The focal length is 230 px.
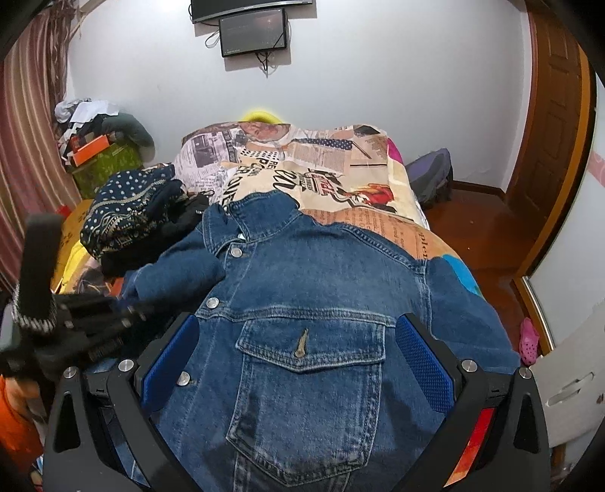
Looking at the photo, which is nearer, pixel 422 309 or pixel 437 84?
pixel 422 309

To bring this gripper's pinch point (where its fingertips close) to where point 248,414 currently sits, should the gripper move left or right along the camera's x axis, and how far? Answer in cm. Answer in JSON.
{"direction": "left", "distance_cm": 3.8}

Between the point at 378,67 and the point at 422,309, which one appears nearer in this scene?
the point at 422,309

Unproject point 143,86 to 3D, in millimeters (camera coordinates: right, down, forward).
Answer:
(-1088, -1180, 1094)

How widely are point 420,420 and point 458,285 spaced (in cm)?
17.4

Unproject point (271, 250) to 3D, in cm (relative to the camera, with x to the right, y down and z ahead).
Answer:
(-3.4, 0.0, 33.1)

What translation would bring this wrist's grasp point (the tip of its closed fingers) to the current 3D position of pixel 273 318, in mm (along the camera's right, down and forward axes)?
(-21, 28, 86)

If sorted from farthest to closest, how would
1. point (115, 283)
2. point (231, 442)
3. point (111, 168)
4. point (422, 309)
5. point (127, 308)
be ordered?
1. point (111, 168)
2. point (115, 283)
3. point (422, 309)
4. point (127, 308)
5. point (231, 442)

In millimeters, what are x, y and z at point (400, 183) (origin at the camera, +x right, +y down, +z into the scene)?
(329, -209, 656)

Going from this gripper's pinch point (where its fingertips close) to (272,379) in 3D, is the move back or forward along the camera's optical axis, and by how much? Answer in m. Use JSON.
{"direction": "forward", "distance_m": 0.043}

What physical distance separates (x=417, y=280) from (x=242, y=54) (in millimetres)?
1490

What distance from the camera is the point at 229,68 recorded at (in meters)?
1.092

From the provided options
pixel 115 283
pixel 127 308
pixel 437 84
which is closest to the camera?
pixel 127 308

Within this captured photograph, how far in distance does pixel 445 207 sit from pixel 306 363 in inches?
63.59

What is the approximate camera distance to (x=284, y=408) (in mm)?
151

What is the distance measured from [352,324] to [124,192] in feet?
1.726

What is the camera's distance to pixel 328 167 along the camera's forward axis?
674mm

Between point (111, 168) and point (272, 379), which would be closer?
point (272, 379)

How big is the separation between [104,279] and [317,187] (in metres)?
0.554

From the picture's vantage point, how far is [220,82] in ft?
3.800

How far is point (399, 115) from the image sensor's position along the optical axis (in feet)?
4.116

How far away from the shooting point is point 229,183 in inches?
19.86

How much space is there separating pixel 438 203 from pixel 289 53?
54.43 inches

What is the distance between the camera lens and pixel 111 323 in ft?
0.409

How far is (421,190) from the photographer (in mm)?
1265

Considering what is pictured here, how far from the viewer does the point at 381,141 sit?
2.360 ft

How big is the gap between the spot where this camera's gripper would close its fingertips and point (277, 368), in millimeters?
82
